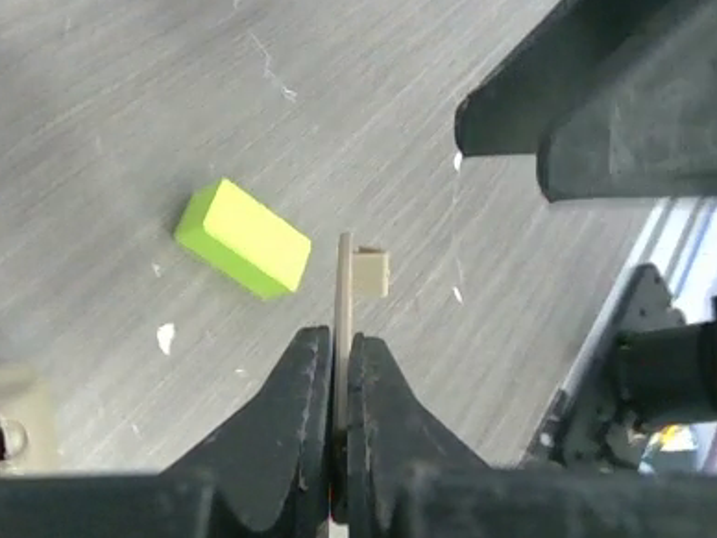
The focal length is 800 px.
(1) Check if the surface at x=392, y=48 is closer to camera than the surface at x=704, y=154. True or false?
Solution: False
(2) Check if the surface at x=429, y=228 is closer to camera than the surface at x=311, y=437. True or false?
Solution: False
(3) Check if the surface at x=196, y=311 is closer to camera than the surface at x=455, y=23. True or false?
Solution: True
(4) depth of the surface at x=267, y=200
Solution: Approximately 36.9 centimeters
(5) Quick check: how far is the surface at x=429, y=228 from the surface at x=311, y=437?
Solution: Approximately 35.4 centimeters
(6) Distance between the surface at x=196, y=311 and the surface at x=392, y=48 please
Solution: Approximately 21.2 centimeters
